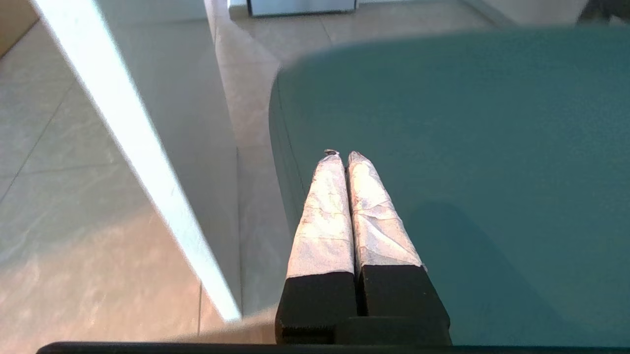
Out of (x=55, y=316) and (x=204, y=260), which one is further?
(x=55, y=316)

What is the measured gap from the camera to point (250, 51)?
1.677m

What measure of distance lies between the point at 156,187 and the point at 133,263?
57.9 centimetres

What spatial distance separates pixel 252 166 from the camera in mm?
1106

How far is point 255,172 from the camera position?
3.571 ft

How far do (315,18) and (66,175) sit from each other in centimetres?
158.2

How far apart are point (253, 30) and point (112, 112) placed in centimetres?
173.7

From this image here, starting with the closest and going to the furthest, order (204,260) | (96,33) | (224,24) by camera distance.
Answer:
(96,33) → (204,260) → (224,24)

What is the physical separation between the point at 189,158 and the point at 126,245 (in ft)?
1.908

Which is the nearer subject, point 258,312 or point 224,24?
point 258,312

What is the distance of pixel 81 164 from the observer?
1.098 m

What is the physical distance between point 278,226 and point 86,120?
3.143ft

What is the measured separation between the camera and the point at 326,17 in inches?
78.07

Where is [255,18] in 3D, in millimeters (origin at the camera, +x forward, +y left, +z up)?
(1951, 386, 999)

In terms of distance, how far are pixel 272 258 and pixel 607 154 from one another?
0.747m

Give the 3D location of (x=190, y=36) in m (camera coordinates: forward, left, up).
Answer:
(0.582, 0.235, 0.266)

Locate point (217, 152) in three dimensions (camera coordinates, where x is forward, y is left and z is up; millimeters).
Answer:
(747, 236, 68)

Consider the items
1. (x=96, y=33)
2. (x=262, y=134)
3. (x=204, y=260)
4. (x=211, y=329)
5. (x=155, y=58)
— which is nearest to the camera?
(x=96, y=33)

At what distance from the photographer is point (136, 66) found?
0.310m

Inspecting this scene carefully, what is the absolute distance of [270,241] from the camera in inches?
35.88

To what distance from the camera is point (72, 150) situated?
1.146m

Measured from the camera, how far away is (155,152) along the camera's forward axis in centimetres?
35.9

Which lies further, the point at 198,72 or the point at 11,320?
the point at 11,320
